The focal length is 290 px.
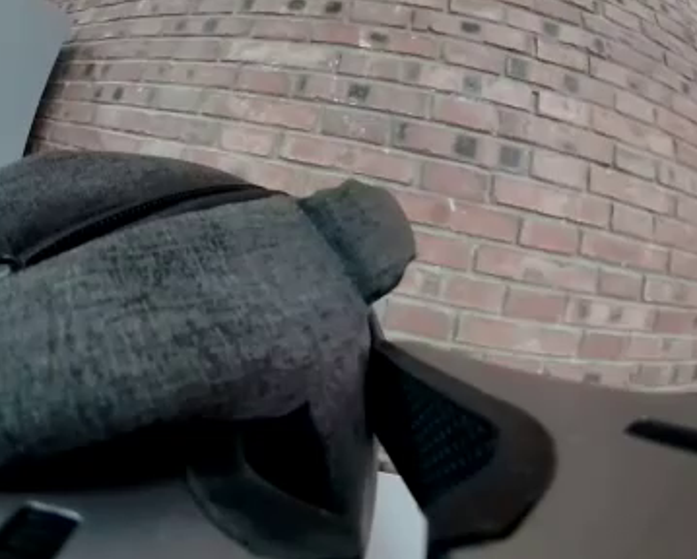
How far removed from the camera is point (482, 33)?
0.378m

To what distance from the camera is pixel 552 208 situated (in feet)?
1.392

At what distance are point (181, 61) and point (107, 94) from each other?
21.9 centimetres

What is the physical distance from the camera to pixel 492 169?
1.392 ft

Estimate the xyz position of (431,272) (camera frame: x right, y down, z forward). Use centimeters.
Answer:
(13.3, -0.8, 46.3)

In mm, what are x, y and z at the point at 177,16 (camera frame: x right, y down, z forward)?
(-400, -557, 427)

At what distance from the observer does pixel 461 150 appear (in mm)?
424

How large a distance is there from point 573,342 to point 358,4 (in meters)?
0.746

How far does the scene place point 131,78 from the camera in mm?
462

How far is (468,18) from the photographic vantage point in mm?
375

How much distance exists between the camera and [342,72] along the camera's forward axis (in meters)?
0.420

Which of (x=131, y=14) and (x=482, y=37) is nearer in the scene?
(x=482, y=37)

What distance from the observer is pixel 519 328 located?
464mm

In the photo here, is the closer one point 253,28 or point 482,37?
point 482,37

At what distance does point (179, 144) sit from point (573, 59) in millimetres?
790

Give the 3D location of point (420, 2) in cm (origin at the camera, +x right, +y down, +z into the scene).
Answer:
(13.7, -50.5, 37.8)

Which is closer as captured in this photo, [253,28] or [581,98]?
[581,98]

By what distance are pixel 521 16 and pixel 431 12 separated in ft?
0.608

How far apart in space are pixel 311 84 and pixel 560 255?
0.527 meters

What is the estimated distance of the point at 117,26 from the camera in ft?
1.457

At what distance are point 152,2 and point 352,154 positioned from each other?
26.06 inches
